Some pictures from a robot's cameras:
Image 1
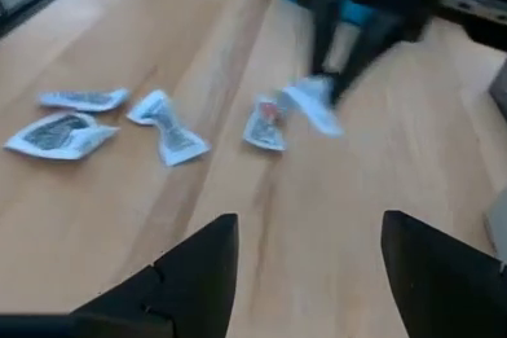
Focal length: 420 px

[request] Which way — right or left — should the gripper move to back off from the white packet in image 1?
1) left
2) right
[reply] 2)
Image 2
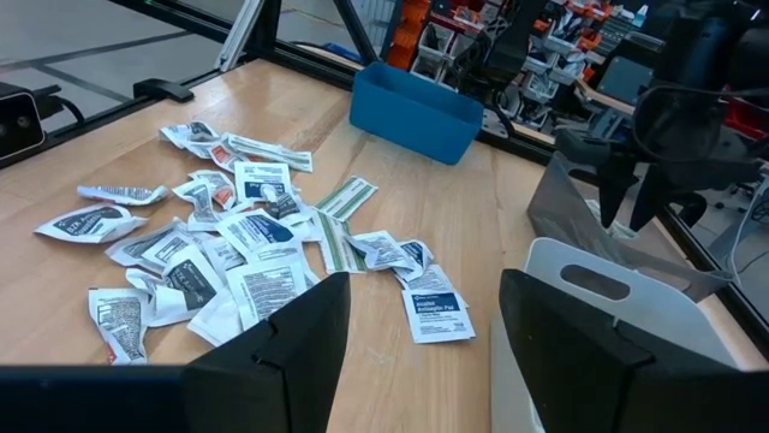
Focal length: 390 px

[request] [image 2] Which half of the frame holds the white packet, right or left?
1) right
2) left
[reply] 2)
